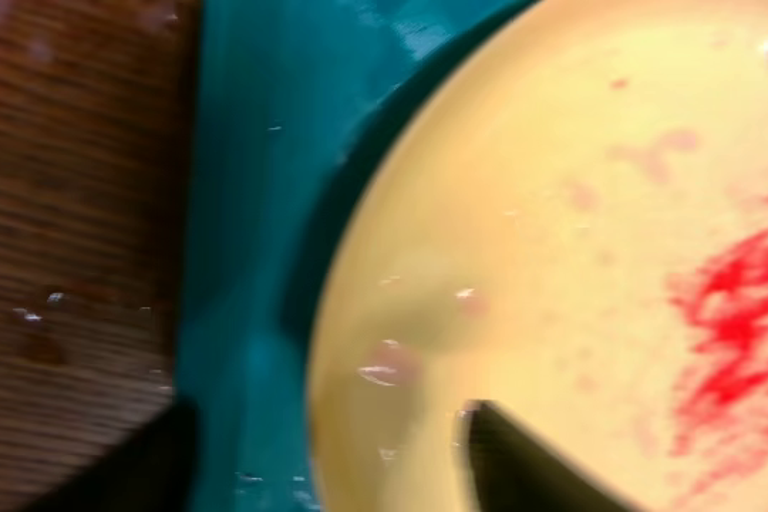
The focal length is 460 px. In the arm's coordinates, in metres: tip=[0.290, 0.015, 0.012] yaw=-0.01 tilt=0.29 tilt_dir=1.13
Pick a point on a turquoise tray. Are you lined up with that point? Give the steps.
Turquoise tray: pixel (323, 68)
Where the gripper would land: (320, 378)
Gap right in the image ≈ 0.000 m
Gap up in the image ≈ 0.073 m
Image right, in the arm's axes = (cos(yaw), sin(yaw)) = (cos(-0.01), sin(-0.01)) = (1.000, -0.010)
Image up, in the arm's axes = (-sin(yaw), cos(yaw)) = (0.010, 1.000)
Move = gap right × image right + gap up × image up = 0.000 × (1.000, -0.010) + 0.073 × (0.010, 1.000) = (0.001, 0.073) m
Target = tip + move = (0.290, 0.015) + (0.001, 0.073) = (0.291, 0.088) m
Length of the move = √(0.001² + 0.073²) = 0.073 m
Lined up (within 0.02 m)? 0.073 ≥ 0.02, so no
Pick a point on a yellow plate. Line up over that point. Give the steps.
Yellow plate: pixel (582, 177)
Where the gripper would land: (320, 378)
Gap right in the image ≈ 0.061 m
Gap up in the image ≈ 0.051 m
Image right, in the arm's axes = (cos(yaw), sin(yaw)) = (cos(-0.01), sin(-0.01)) = (1.000, -0.010)
Image up, in the arm's axes = (-sin(yaw), cos(yaw)) = (0.010, 1.000)
Move = gap right × image right + gap up × image up = 0.061 × (1.000, -0.010) + 0.051 × (0.010, 1.000) = (0.062, 0.050) m
Target = tip + move = (0.290, 0.015) + (0.062, 0.050) = (0.352, 0.065) m
Length of the move = √(0.062² + 0.050²) = 0.080 m
Lined up already (within 0.02 m)? 0.080 ≥ 0.02, so no
